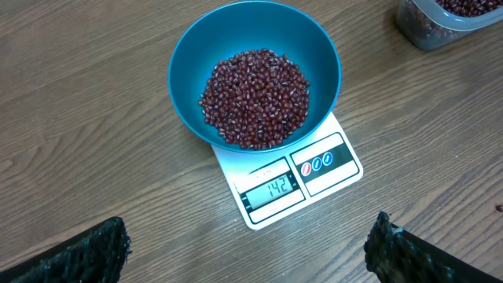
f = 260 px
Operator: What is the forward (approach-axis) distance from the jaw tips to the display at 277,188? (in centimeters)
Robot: Roughly 17.2 cm.
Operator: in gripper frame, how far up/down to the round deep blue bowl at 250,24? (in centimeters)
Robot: Up by 6.4 cm.
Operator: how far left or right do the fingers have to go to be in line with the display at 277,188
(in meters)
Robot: Right by 0.029 m.
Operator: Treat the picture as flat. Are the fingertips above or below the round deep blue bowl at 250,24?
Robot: Below.
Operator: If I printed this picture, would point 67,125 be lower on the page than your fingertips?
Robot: No.
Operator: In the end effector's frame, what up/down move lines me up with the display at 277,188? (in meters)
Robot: Down by 0.106 m.
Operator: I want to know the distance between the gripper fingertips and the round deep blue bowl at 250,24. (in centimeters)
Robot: Roughly 25.9 cm.
